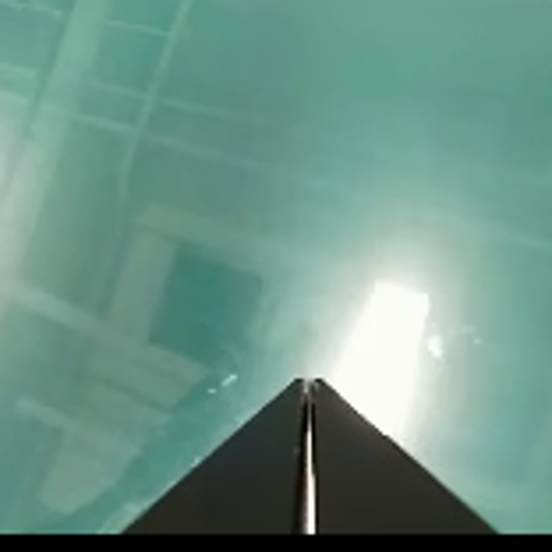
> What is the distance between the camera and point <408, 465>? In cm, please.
The camera is 12.7 centimeters from point <408, 465>.
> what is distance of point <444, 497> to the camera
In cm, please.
Around 11.7 centimeters.
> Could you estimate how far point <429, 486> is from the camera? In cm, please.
Close to 12.0 centimeters.
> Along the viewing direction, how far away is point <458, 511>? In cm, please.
11.3 centimeters or so.
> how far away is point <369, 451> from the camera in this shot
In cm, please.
Point <369, 451> sits about 13.1 centimeters away.
